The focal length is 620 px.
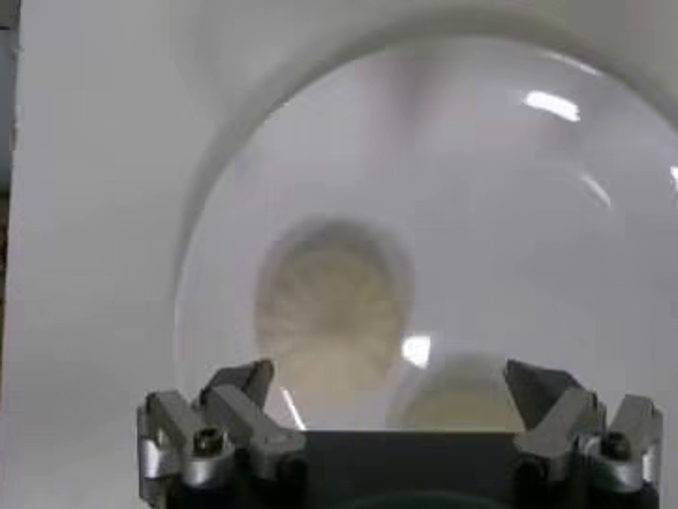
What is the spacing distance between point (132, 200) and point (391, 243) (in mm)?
146

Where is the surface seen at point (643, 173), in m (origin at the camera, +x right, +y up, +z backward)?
(0.173, 0.046, -0.340)

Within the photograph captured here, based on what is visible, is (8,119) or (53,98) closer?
(53,98)

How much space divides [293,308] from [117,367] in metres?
0.105

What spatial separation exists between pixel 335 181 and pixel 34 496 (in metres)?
0.246

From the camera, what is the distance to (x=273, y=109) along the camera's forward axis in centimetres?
34.2

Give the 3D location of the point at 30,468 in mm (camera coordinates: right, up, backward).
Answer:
(-173, -120, -357)

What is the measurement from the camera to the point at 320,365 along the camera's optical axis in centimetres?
35.2

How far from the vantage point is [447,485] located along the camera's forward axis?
14.5 cm

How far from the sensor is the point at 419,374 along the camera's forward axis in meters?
0.356

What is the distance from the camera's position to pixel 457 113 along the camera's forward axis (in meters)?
0.333

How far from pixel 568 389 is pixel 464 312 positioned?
16.7 cm

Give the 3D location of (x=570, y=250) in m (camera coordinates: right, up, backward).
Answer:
(0.134, 0.002, -0.351)

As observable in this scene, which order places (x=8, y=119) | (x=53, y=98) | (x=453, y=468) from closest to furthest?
(x=453, y=468)
(x=53, y=98)
(x=8, y=119)

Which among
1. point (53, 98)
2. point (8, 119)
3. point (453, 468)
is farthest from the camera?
point (8, 119)

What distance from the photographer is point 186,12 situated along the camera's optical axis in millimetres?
335

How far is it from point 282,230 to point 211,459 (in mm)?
201

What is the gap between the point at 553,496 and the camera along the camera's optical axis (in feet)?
0.474

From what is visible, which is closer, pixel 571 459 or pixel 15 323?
pixel 571 459

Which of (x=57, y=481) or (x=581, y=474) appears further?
(x=57, y=481)

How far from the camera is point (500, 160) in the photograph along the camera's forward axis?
0.342 metres

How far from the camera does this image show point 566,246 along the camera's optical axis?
350 millimetres

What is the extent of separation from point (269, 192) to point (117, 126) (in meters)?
0.094
